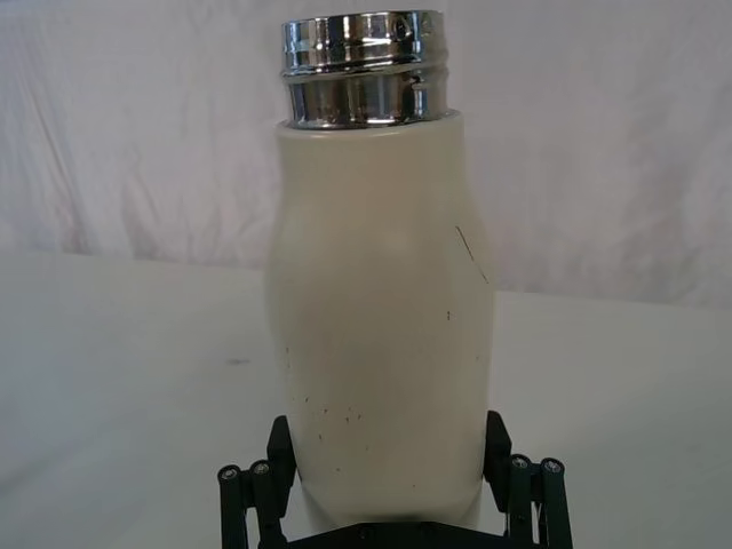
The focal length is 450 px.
Report the depth value at the thermos at pixel (379,319).
(A) 0.175 m (B) 0.046 m (C) 0.072 m (D) 0.112 m
Answer: (D) 0.112 m
In this picture, how far from the camera is pixel (119,214)?
(A) 0.323 m (B) 0.639 m
Answer: (B) 0.639 m
In three-dimensional space, how far apart are the thermos at pixel (379,319) and pixel (251,50)?
(A) 0.466 m (B) 0.313 m
Answer: (A) 0.466 m
